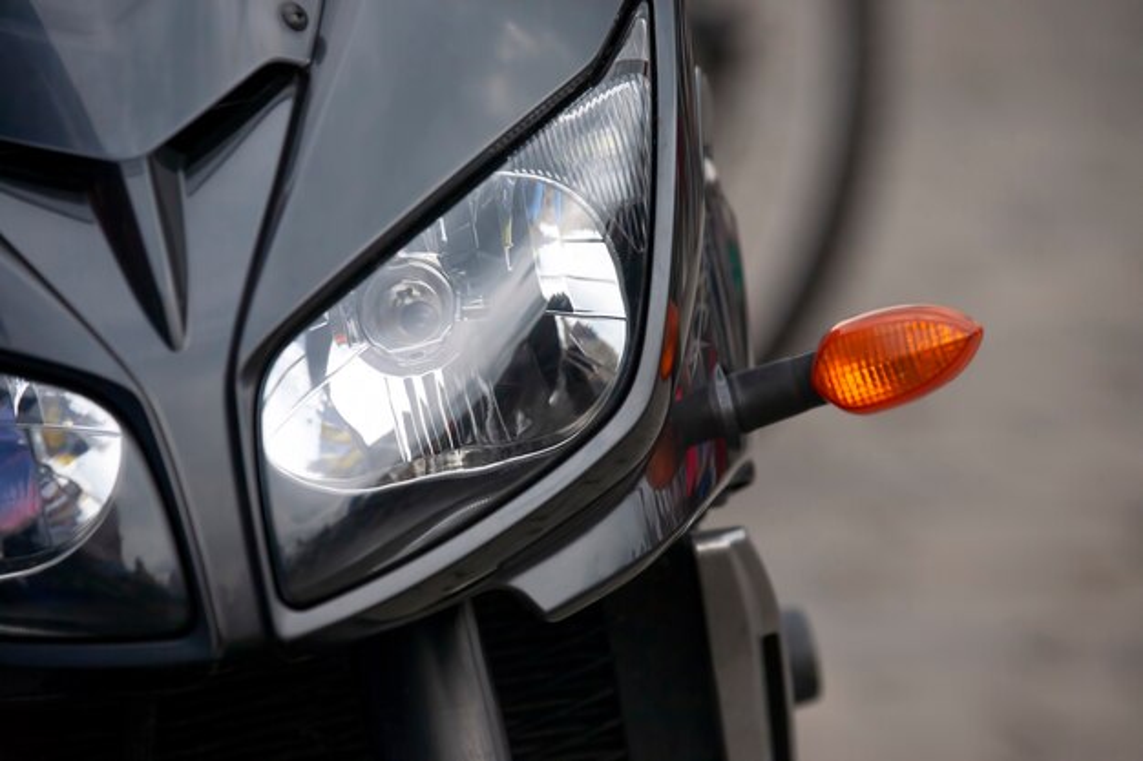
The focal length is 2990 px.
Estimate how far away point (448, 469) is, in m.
1.173
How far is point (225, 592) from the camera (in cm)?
112.9
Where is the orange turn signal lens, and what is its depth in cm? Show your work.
Pixel: (893, 356)
Edge pixels: (813, 380), (983, 329)
Size in the image = √((983 - 813)² + (380 - 329)²) = 177 px
Actual size ≈ 7.4 cm
Depth = focal length × actual size / size in the image = 2990 × 7.4 / 177 = 125.0 cm
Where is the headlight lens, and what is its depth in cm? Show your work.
Pixel: (468, 345)
Edge pixels: (282, 575), (649, 55)
Size in the image = √((649 - 282)² + (575 - 55)²) = 636 px
Actual size ≈ 25.3 cm
Depth = focal length × actual size / size in the image = 2990 × 25.3 / 636 = 118.9 cm
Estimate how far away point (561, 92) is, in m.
1.229
